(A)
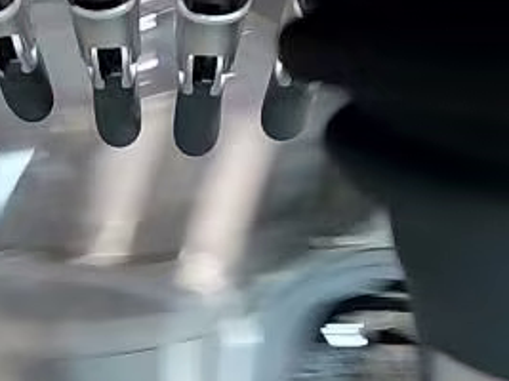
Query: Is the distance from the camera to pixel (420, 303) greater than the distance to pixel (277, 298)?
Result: no
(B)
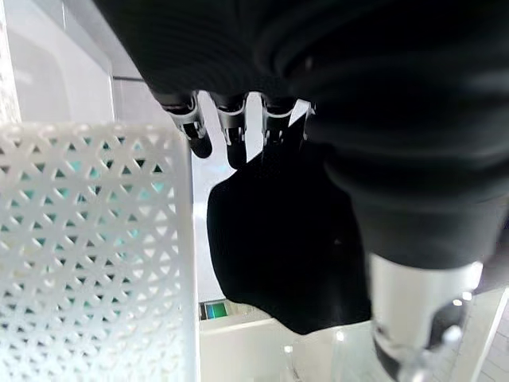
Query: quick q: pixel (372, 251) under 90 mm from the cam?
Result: yes
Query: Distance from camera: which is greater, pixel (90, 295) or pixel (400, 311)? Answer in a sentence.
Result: It would be pixel (90, 295).
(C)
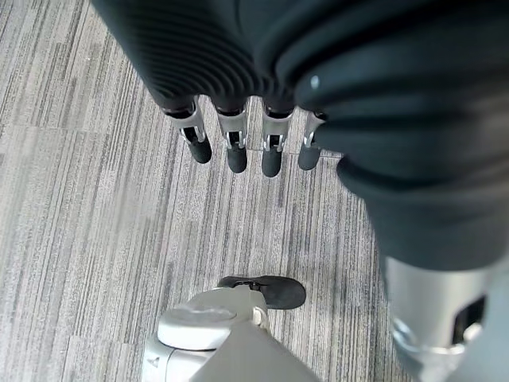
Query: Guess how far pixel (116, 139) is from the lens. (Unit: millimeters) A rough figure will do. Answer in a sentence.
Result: It's about 536 mm away.
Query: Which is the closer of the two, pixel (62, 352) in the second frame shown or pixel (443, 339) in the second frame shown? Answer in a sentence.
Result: Pixel (443, 339) in the second frame shown sits closer.
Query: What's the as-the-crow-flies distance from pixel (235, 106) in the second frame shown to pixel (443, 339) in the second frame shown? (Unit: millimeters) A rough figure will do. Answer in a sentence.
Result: The distance is about 129 mm.
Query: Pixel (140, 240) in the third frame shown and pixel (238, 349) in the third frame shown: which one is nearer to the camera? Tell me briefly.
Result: Pixel (238, 349) in the third frame shown, it seems.
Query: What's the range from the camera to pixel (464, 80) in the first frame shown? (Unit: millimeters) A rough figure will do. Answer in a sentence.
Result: That's 54 mm.
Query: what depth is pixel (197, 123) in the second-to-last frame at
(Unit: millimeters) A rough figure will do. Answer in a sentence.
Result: It's roughly 138 mm from the lens.
